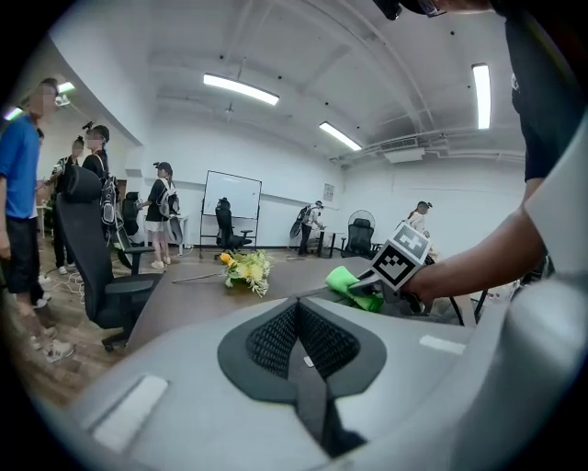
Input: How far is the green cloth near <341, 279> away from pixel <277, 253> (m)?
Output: 3.175
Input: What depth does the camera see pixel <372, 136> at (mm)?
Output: 2856
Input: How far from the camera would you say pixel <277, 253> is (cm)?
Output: 342.1
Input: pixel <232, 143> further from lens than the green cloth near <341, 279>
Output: yes
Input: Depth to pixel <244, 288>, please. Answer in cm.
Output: 40.9
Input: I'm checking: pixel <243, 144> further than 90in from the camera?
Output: yes
